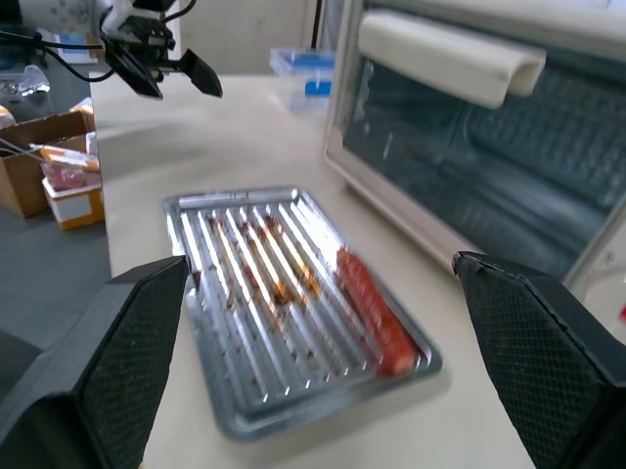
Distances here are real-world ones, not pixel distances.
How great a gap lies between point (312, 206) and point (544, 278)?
0.327 m

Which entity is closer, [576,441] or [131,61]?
[576,441]

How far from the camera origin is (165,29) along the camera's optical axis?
0.399 metres

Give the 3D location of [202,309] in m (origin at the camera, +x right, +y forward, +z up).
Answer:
(-0.074, 0.270, -0.053)

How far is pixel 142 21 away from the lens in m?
0.378

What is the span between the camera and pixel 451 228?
32.9 cm

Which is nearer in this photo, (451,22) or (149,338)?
(149,338)

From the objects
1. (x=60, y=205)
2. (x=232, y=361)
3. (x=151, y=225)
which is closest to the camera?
(x=232, y=361)

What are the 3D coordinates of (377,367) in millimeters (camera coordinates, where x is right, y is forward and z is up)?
(45, 251, -87)

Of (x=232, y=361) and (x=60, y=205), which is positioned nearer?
(x=232, y=361)

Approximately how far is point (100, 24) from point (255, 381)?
361 millimetres

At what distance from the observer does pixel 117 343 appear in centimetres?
6.3

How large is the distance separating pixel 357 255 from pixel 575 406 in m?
0.274

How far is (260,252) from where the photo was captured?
33.0 centimetres

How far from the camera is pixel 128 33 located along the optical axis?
378mm

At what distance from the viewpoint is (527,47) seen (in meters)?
0.245

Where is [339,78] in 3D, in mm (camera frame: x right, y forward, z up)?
(32, 395, 159)

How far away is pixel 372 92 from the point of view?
401 mm

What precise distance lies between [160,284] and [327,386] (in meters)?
0.183

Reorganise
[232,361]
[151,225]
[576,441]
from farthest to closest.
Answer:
1. [151,225]
2. [232,361]
3. [576,441]

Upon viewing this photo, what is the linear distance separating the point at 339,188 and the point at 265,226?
0.131m

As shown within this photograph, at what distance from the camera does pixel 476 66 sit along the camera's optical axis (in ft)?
0.732

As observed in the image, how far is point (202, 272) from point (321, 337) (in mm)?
105
